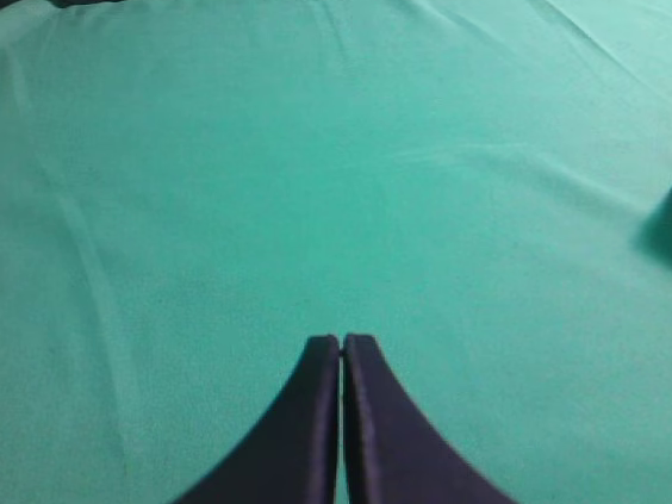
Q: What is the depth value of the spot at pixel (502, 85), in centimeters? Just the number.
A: 44.9
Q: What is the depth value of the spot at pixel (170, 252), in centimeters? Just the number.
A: 33.3
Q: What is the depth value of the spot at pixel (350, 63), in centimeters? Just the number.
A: 47.8
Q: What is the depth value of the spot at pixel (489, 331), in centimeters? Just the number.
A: 28.4
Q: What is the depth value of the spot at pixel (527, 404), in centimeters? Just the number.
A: 25.7
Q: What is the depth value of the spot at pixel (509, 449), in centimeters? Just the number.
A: 24.3
